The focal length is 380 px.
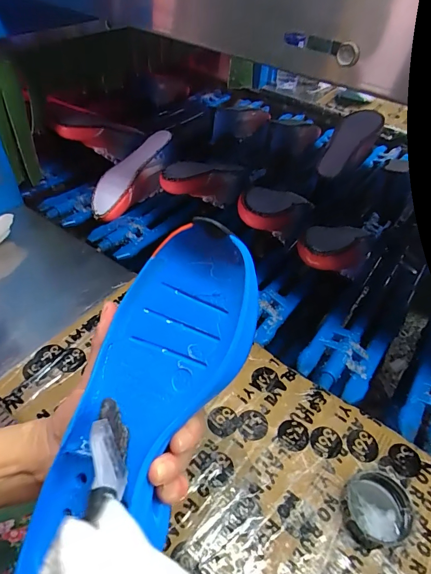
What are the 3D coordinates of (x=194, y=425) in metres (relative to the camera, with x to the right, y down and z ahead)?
(-0.013, 0.090, 0.243)

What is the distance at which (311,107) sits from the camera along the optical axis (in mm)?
1041

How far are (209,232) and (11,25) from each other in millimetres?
537

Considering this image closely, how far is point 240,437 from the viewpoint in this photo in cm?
40.4

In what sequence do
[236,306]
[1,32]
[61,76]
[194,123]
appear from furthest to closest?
[194,123]
[61,76]
[1,32]
[236,306]

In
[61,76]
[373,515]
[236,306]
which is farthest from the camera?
[61,76]

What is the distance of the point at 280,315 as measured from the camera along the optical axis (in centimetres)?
57.2

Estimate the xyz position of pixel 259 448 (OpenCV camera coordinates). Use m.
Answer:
(0.047, 0.171, 0.398)

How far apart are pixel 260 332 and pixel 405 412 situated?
0.691 ft

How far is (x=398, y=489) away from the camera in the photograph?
36.1 cm

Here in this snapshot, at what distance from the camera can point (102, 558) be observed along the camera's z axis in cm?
16.7

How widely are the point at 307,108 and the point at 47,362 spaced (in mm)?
963

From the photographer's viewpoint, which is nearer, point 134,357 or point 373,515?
point 134,357

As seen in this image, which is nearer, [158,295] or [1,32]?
[158,295]

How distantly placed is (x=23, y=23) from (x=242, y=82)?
2.241ft

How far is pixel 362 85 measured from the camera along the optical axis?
287mm

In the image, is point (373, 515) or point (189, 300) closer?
point (189, 300)

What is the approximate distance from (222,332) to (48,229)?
0.472m

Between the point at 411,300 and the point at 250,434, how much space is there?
0.382 meters

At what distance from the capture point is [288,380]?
1.485 ft

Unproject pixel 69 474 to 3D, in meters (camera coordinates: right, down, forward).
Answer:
(-0.094, 0.121, 0.243)

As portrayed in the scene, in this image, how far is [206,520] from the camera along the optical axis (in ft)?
1.144

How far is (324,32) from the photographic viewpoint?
0.893 feet
